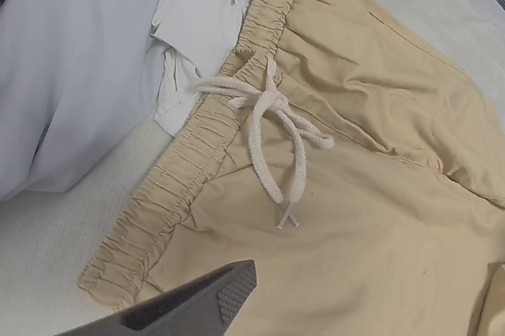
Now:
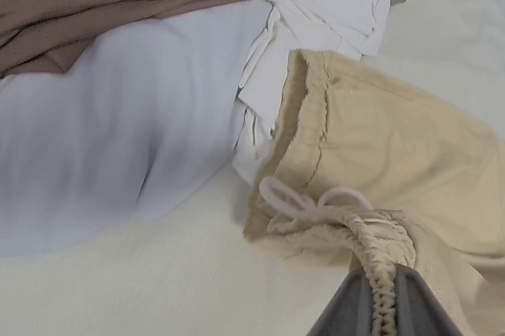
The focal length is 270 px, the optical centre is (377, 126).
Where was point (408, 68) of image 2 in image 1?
hidden
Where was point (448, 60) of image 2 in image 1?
[401, 10]
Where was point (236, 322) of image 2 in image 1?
hidden
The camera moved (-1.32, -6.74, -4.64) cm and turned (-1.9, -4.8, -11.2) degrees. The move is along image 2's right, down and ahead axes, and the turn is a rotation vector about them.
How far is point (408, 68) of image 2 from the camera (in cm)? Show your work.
Same point in image 1: hidden, so can't triangulate
Depth by eye ~ 35.6 cm
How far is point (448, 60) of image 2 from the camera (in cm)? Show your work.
Same point in image 1: (401, 10)
Lens distortion: too large to triangulate
Depth by eye ~ 42.5 cm
